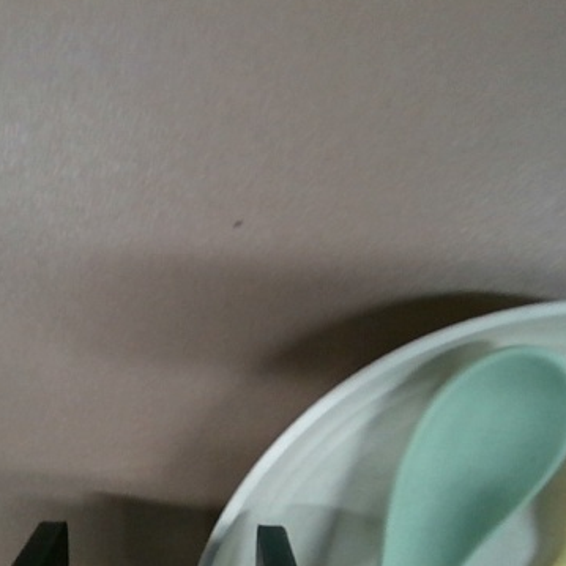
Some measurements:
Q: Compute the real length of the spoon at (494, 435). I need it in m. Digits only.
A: 0.069
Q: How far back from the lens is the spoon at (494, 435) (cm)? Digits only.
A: 15.9
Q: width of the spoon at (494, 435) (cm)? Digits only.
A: 3.2
